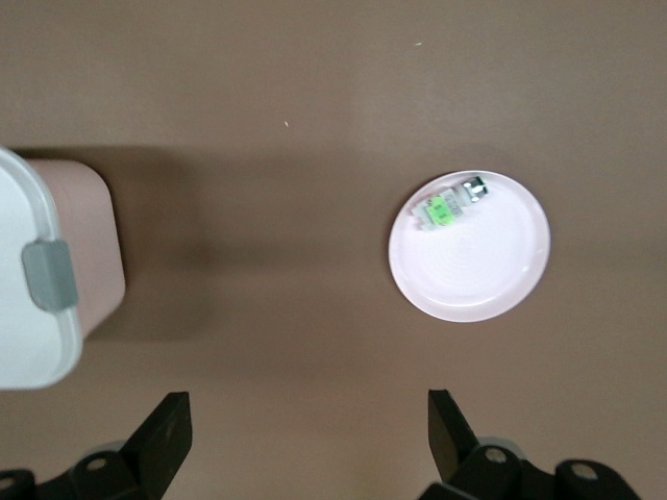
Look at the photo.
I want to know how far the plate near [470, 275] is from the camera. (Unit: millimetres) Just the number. 494
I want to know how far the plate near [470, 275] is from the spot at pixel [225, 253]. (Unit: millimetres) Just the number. 305
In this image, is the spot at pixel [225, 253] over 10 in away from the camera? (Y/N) Y
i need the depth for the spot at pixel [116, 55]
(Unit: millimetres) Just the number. 449
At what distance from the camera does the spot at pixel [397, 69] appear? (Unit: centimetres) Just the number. 43.8
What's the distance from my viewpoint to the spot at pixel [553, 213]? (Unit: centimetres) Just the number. 47.1
